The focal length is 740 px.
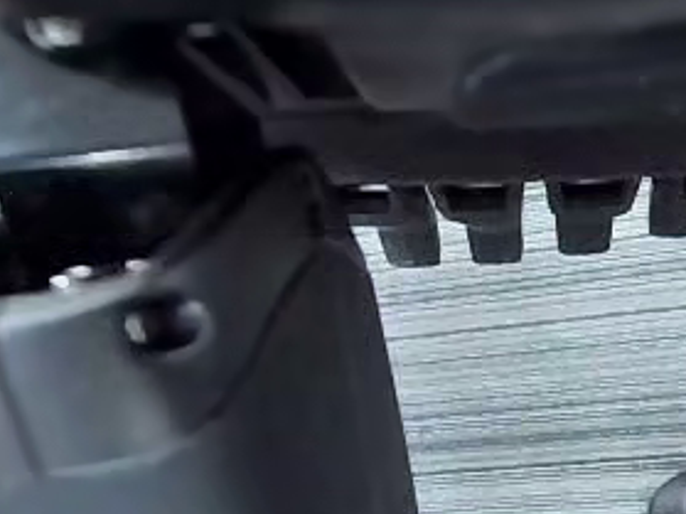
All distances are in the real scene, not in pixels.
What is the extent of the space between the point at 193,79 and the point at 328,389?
24 millimetres

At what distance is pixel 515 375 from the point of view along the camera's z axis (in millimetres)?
560

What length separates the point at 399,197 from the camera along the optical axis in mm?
96

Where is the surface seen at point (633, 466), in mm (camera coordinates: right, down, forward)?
(212, 153, 509)

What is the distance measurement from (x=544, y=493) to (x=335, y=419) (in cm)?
52.0

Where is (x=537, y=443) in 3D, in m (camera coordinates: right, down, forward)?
(0.146, 0.141, 0.541)

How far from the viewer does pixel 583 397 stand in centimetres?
53.5

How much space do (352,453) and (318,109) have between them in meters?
0.028

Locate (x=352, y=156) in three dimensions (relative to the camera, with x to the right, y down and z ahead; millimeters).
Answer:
(1, -9, 72)

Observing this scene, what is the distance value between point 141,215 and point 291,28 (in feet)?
0.055

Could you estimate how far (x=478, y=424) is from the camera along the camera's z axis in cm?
56.2

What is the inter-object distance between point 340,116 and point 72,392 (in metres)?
0.030

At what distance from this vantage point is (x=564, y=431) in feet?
1.754

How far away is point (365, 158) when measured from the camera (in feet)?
0.239

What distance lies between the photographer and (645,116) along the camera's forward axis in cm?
6.2

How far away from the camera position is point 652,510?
0.490 m

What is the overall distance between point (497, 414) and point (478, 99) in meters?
0.528

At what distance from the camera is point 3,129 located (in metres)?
0.057
